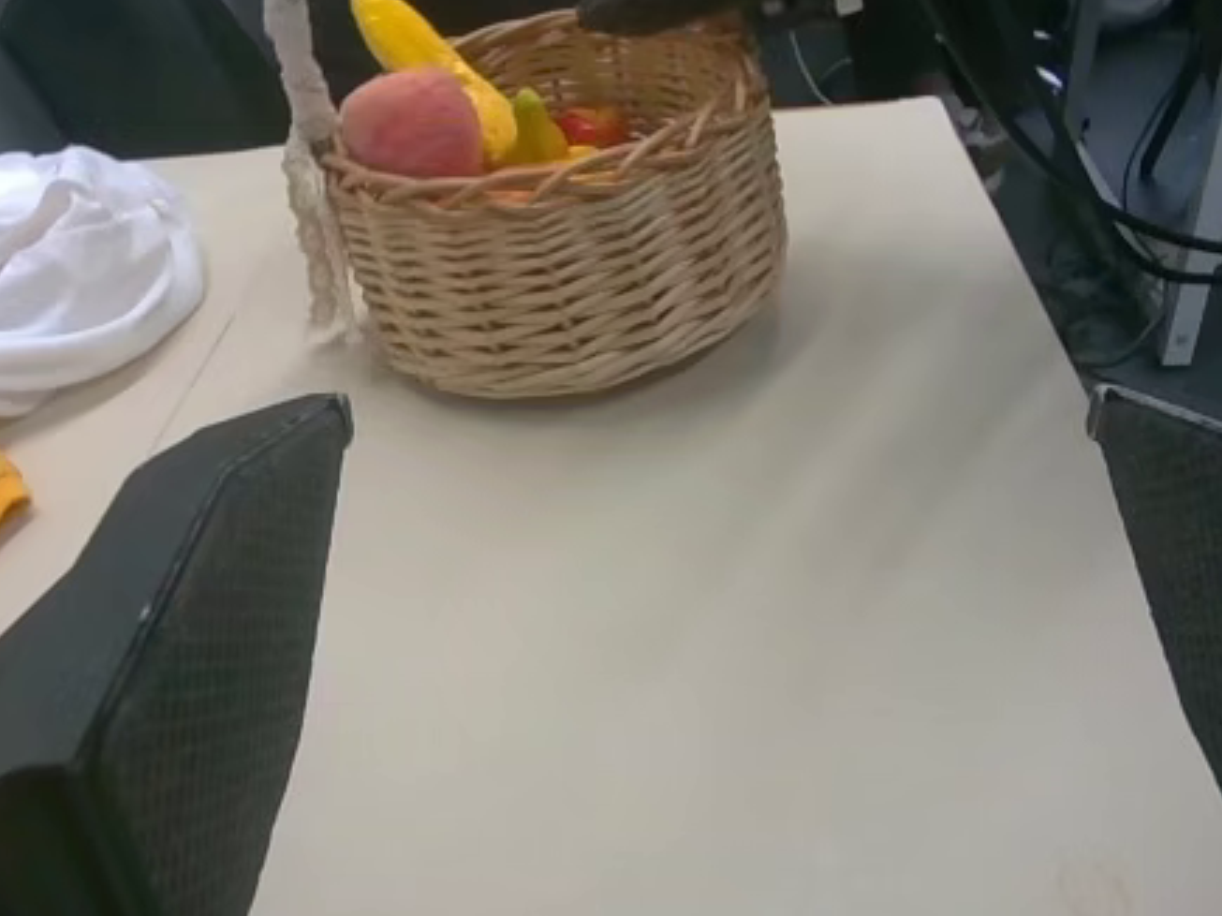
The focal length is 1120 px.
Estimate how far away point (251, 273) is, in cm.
61.3
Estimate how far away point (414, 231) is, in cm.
42.1
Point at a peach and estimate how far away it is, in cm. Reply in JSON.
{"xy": [411, 125], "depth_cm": 43.7}
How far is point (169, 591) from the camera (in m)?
0.065
